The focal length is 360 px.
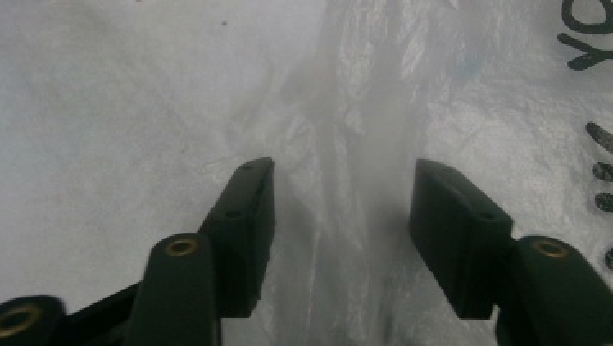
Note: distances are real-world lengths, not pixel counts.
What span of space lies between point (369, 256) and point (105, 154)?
94 mm

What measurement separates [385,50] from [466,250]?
0.098 m

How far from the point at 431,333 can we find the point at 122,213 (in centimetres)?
9.9

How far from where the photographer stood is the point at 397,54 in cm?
14.2

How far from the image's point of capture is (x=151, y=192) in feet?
0.380

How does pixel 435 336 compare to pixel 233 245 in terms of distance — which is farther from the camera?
pixel 435 336

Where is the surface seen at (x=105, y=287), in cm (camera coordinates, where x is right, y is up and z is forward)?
(-5.7, -3.3, 10.2)

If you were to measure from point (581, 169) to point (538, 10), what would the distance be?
79 mm

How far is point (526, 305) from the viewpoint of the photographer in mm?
57

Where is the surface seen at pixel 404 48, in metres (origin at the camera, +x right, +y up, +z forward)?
(0.040, 0.050, 0.144)

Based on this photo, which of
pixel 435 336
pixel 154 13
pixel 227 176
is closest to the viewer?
pixel 435 336

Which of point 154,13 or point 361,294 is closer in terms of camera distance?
point 361,294

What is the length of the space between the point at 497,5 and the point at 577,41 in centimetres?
3.6

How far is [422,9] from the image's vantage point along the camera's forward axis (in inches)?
6.05

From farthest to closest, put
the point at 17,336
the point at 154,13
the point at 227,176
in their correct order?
the point at 154,13 → the point at 227,176 → the point at 17,336

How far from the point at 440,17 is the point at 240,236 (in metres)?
0.133

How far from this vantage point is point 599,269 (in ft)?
0.337

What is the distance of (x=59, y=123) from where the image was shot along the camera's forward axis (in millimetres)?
128

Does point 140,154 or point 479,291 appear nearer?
point 479,291

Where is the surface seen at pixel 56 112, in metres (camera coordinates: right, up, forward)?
(-0.090, 0.022, 0.131)

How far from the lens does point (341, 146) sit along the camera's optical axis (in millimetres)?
123

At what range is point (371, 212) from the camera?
0.112 meters

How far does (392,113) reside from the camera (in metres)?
0.129
